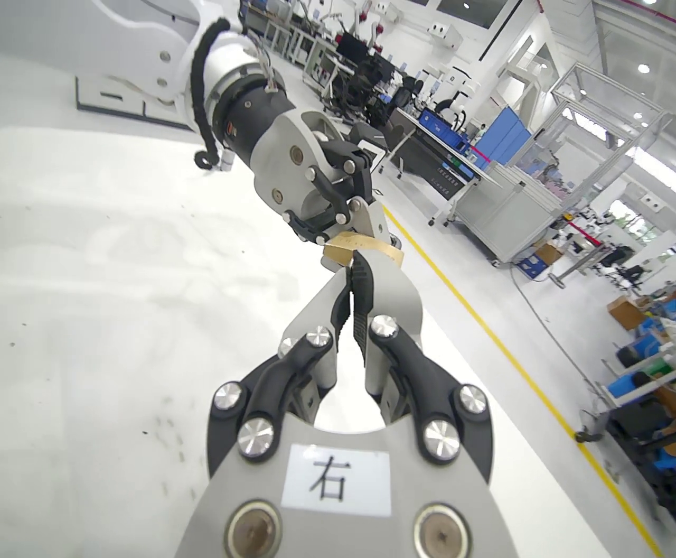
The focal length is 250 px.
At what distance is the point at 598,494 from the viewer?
1.314 m

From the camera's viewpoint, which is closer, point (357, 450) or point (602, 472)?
point (357, 450)

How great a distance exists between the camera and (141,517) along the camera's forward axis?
16.3cm

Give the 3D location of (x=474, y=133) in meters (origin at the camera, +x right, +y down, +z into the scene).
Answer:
(2.326, -2.389, 4.320)

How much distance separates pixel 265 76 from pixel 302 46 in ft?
20.071

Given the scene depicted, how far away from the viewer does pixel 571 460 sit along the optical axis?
1.426m

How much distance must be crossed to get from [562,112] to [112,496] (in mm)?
3914

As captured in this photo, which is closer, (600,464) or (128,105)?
(600,464)

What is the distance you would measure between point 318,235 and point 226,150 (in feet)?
0.367

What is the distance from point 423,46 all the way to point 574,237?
4.882 metres

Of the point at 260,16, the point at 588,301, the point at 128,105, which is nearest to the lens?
the point at 128,105

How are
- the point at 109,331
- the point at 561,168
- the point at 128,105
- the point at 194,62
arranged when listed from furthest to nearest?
the point at 561,168 > the point at 128,105 > the point at 109,331 > the point at 194,62

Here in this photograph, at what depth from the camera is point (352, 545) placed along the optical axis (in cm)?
4.2

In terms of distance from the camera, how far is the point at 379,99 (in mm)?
4197

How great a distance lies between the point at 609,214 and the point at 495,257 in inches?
134.40

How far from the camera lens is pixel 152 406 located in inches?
8.38

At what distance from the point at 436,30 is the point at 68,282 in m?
7.024

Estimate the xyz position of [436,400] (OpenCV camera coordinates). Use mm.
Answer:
(25, 35, 66)

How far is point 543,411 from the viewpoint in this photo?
1.626 meters

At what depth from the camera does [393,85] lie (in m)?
4.276

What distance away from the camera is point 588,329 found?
2.955 metres

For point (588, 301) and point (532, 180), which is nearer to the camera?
point (532, 180)

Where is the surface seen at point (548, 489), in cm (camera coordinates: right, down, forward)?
(29.3, 31.0, 32.7)
